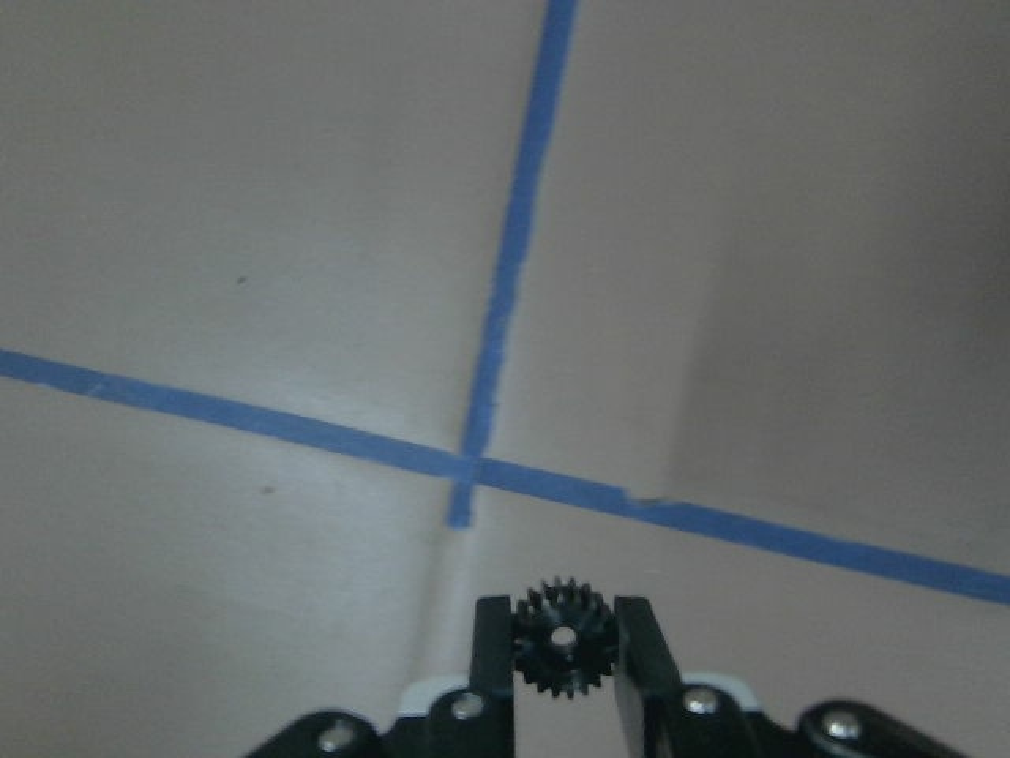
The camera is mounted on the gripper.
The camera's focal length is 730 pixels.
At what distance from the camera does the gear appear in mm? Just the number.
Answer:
143
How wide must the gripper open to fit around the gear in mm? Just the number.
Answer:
19
